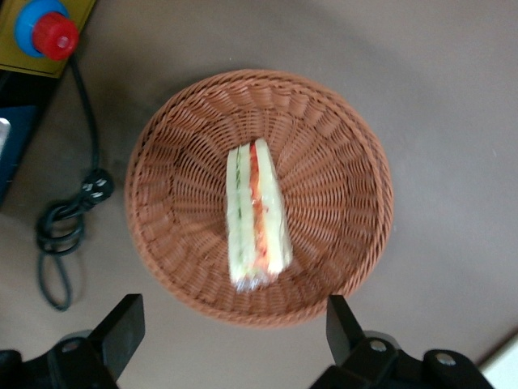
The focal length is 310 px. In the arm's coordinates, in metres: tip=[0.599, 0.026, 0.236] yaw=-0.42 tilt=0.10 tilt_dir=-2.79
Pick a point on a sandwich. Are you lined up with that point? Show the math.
Sandwich: at (257, 214)
Where the gripper would land: (257, 220)
Error right in the image ≈ 0.000 m
Error up in the image ≈ 0.004 m
Image right, in the arm's axes = (cos(yaw), sin(yaw)) = (cos(-0.42), sin(-0.42)) = (0.913, -0.408)
Image up, in the arm's axes = (-sin(yaw), cos(yaw)) = (0.408, 0.913)
Move = error right × image right + error up × image up = 0.000 × (0.913, -0.408) + 0.004 × (0.408, 0.913) = (0.002, 0.004) m
Target = tip + move = (0.599, 0.026) + (0.002, 0.004) = (0.601, 0.030) m
Length of the move = √(0.002² + 0.004²) = 0.004 m
Lined up (within 0.02 m)? 0.004 < 0.02, so yes
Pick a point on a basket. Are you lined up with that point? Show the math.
Basket: at (340, 146)
Where the gripper would land: (257, 220)
Error right in the image ≈ 0.088 m
Error up in the image ≈ 0.063 m
Image right, in the arm's axes = (cos(yaw), sin(yaw)) = (cos(-0.42), sin(-0.42)) = (0.913, -0.408)
Image up, in the arm's axes = (-sin(yaw), cos(yaw)) = (0.408, 0.913)
Move = error right × image right + error up × image up = 0.088 × (0.913, -0.408) + 0.063 × (0.408, 0.913) = (0.106, 0.022) m
Target = tip + move = (0.599, 0.026) + (0.106, 0.022) = (0.705, 0.048) m
Length of the move = √(0.106² + 0.022²) = 0.108 m
Lined up (within 0.02 m)? 0.108 ≥ 0.02, so no
